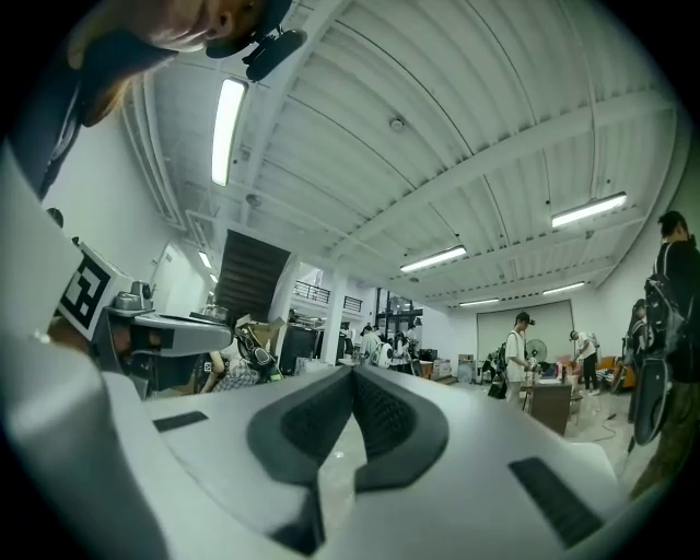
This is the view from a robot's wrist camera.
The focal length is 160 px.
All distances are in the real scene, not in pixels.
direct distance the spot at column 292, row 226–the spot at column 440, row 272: 3.4m.
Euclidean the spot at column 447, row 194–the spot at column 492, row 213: 0.8m.
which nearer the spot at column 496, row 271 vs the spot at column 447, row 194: The spot at column 447, row 194.
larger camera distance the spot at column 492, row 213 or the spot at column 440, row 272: The spot at column 440, row 272.
